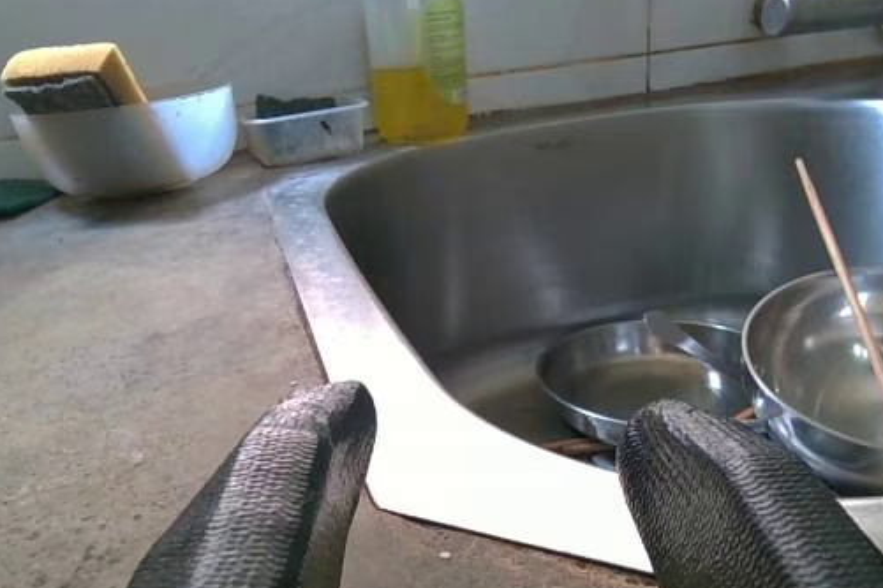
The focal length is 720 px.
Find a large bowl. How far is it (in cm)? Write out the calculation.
Position in the image: (140, 148)
Edges: (36, 160), (235, 132)
Size in pixels = sqrt((235 - 36)^2 + (160 - 132)^2) = 201 px
True size ≈ 11.9 cm
Depth = focal length * true size / size in pixels = 720 * 11.9 / 201 = 42.6 cm
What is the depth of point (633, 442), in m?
0.106
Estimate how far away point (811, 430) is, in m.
0.350
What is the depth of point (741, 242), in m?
0.583
